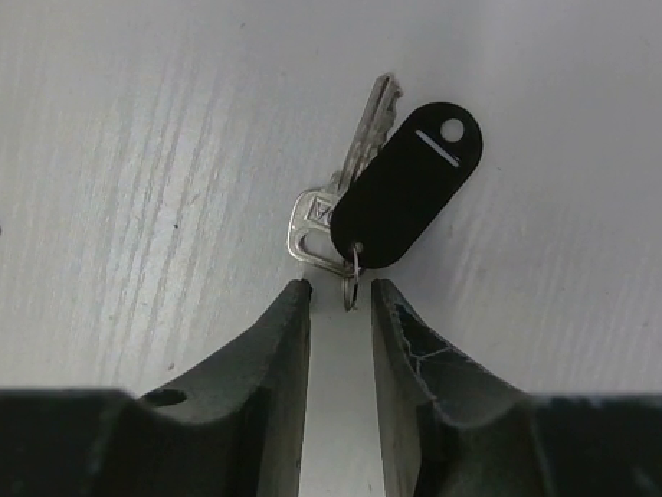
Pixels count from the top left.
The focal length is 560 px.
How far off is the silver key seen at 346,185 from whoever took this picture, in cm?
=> It's about 14.7 cm away.
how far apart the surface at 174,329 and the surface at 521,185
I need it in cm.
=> Roughly 10.1 cm.
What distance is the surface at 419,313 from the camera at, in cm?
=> Its depth is about 15.2 cm.
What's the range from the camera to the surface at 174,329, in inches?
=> Depth: 6.2 in.
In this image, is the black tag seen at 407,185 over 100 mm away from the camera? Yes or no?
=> Yes.
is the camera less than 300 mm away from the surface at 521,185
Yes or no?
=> Yes.
